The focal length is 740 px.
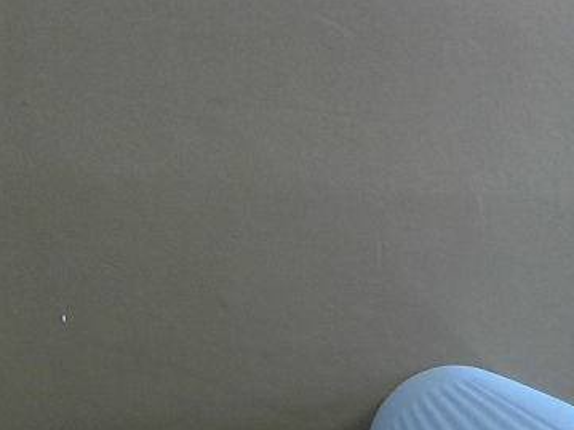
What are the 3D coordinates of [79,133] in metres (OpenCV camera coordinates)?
(-0.063, -0.025, 0.230)

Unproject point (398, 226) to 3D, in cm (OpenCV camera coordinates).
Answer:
(3.5, 0.4, 23.4)

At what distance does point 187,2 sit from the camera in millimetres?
230

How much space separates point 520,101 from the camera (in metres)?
0.234

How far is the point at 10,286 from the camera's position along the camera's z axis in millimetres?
231

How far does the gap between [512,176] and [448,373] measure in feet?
0.216

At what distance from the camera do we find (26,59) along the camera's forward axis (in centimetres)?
22.9

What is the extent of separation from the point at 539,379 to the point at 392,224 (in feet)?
0.230

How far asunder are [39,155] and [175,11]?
0.197ft

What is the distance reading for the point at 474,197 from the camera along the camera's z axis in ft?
0.769

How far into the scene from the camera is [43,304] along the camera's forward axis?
0.759 ft

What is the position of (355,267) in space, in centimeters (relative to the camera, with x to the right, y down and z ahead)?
(2.2, 1.7, 23.4)

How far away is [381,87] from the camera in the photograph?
233 mm

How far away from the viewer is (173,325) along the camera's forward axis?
0.763ft

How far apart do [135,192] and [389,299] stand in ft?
0.281

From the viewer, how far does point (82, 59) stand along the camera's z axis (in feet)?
0.754
